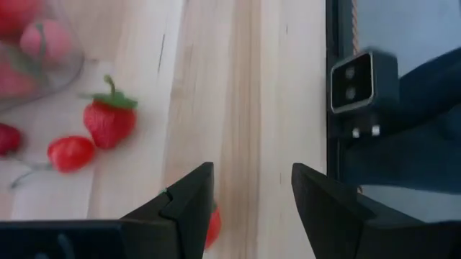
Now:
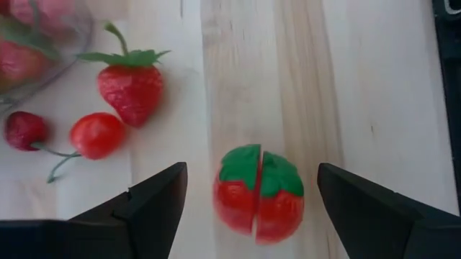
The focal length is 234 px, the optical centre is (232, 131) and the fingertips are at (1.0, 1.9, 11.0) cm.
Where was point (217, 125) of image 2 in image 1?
[171, 159]
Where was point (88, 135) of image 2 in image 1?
[65, 153]
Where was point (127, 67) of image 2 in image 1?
[112, 106]
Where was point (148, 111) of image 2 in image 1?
[118, 141]
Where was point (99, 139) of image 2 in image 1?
[72, 157]
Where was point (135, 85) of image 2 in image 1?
[115, 121]
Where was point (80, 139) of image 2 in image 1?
[56, 155]
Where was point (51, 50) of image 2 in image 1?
[43, 77]
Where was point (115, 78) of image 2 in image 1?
[100, 113]
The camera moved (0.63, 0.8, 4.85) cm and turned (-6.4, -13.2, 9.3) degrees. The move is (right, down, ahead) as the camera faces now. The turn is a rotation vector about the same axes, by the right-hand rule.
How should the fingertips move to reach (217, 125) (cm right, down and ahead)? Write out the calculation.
Match in image 1: (171, 159)
Lens distortion: small
With the camera's turn undone = (171, 159) rotated by (6.4, 13.2, -9.3) degrees = (229, 137)
Parallax in x = 229 - 217 = 12 px
Pixels from centre = 229 - 232 = -3 px
Depth = (focal length * move right - pixels from centre * move ahead) / parallax = (234 * 0.63 - (-3) * 4.85) / 12 = (147.42 - (-14.55)) / 12 = 161.97 / 12 = 13.5 cm
Right of the camera = (x - centre x) * depth / focal length = (217 - 232) * 13.5 / 234 = -0.9 cm
Down from the camera = (y - centre y) * depth / focal length = (125 - 131) * 13.5 / 234 = -0.3 cm
Offset = (right, down, depth) - fingertips = (-0.9, -0.3, 13.5) - (1.0, 1.9, 11.0) = (-1.9, -2.2, 2.5) cm
Between the fingers? no
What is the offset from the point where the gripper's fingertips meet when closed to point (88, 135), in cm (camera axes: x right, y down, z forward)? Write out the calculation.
Match in image 1: (65, 153)
Lens distortion: small
With the camera's turn undone = (65, 153) rotated by (6.4, 13.2, -9.3) degrees = (140, 145)
Parallax in x = 140 - 88 = 52 px
Pixels from centre = 140 - 232 = -92 px
Depth = (focal length * move right - pixels from centre * move ahead) / parallax = (234 * 0.63 - (-92) * 4.85) / 52 = (147.42 - (-446.2)) / 52 = 593.62 / 52 = 11.4 cm
Right of the camera = (x - centre x) * depth / focal length = (88 - 232) * 11.4 / 234 = -7.0 cm
Down from the camera = (y - centre y) * depth / focal length = (135 - 131) * 11.4 / 234 = 0.2 cm
Offset = (right, down, depth) - fingertips = (-7.0, 0.2, 11.4) - (1.0, 1.9, 11.0) = (-8.0, -1.7, 0.4) cm
Between the fingers? no
